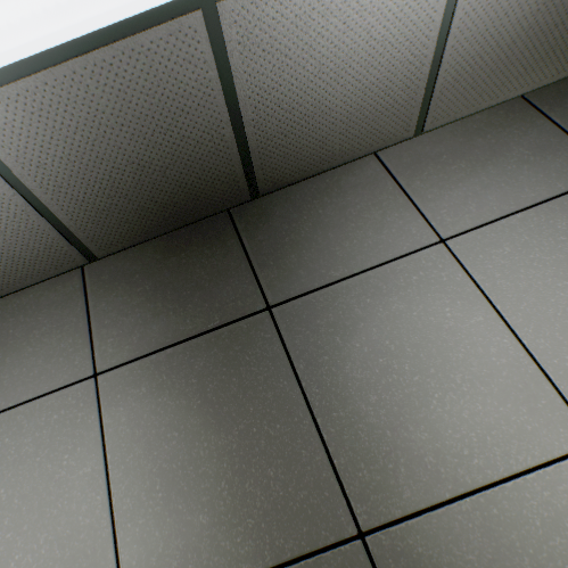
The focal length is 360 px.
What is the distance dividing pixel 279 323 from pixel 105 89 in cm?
120

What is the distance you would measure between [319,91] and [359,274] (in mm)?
868

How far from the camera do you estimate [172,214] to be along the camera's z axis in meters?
1.99

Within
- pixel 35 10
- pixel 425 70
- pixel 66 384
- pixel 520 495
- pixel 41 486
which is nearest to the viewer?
pixel 35 10

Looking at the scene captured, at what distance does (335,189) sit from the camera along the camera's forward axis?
2128mm

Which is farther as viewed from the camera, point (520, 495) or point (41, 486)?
point (41, 486)

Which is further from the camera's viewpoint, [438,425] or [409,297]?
[409,297]

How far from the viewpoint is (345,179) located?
2.16 meters

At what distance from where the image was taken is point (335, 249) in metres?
1.93

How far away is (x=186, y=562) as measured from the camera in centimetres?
129

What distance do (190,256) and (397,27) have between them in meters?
1.41

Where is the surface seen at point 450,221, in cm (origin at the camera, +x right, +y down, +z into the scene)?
(83, -31, 194)

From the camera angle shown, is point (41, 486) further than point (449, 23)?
No

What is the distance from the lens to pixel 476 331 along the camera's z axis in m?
1.64

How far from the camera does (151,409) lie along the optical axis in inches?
62.8

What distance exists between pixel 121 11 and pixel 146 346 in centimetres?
133

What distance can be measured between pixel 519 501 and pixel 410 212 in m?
1.34

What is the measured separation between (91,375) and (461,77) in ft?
7.88

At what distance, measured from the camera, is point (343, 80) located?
1757mm

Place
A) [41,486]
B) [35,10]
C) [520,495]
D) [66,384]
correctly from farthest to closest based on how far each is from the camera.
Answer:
[66,384]
[41,486]
[520,495]
[35,10]

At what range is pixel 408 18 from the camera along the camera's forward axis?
1650 millimetres

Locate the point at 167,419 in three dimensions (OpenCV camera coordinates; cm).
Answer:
(-53, 61, 156)

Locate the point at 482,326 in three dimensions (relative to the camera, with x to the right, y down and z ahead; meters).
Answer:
(0.85, 0.19, 1.65)
